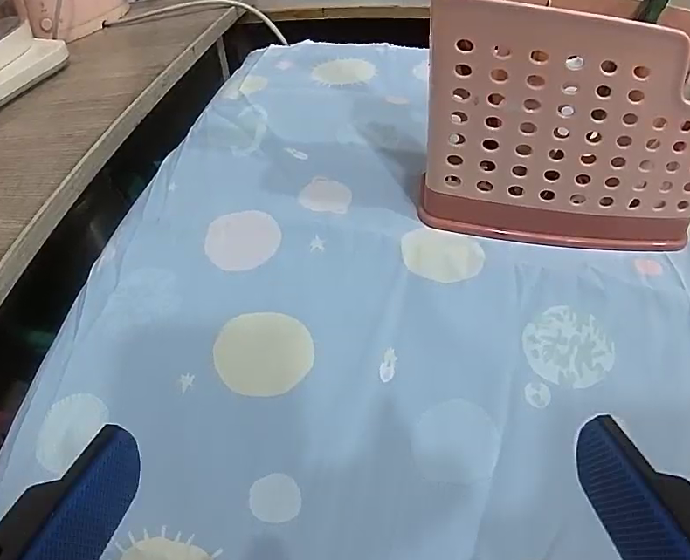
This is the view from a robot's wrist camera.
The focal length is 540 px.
<question>Tell me the distance from the camera to the spot at (x=492, y=168).</question>
<answer>297 millimetres</answer>
<question>Please report the distance between the lens and the blue spotted tablecloth at pixel (x=353, y=396).</question>
<answer>255 millimetres</answer>
<question>So is the wooden counter at pixel (x=3, y=222) further from the camera than 400 millimetres, would you say? Yes or no?</question>
<answer>no</answer>
<question>The pink perforated utensil holder at pixel (x=571, y=137) — depth?</question>
<answer>267 millimetres</answer>
<question>camera to the spot at (x=34, y=52) distance pls</question>
<answer>472 millimetres</answer>
<question>Report the point-to-point distance between the wooden counter at pixel (x=3, y=222) and the pink perforated utensil holder at pixel (x=571, y=137).</question>
<answer>356 millimetres</answer>
<question>is the spot at (x=399, y=221) more distant from the lens than the spot at (x=125, y=529)
Yes or no?</question>
<answer>yes</answer>
